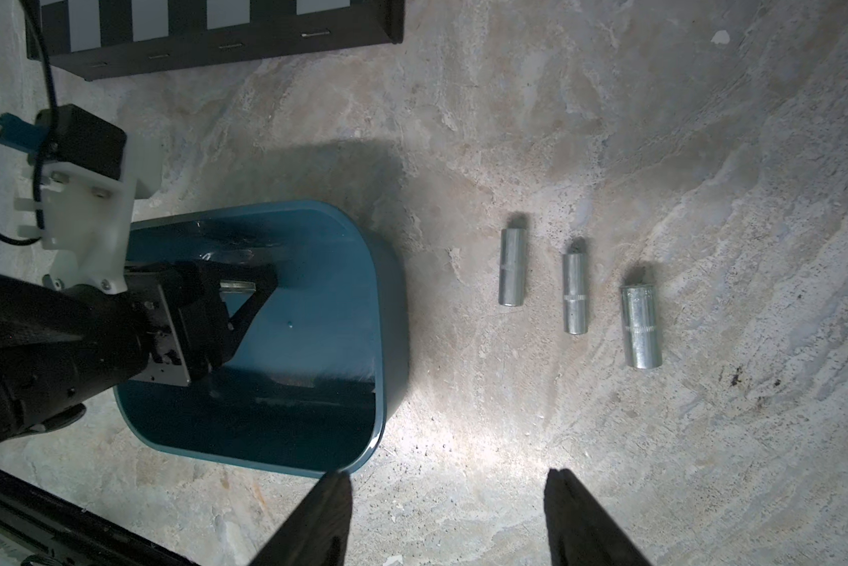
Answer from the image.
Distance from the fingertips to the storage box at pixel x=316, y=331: 8.4 inches.
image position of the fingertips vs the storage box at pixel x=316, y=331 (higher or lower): Lower.
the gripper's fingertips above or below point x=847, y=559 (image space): Above.
